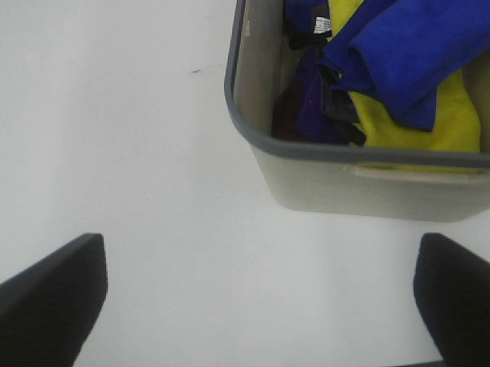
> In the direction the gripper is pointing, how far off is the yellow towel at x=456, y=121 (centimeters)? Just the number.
27
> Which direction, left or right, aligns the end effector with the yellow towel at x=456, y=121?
right
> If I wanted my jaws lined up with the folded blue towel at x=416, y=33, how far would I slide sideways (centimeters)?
right by 14
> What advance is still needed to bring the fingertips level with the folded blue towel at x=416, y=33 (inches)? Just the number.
11
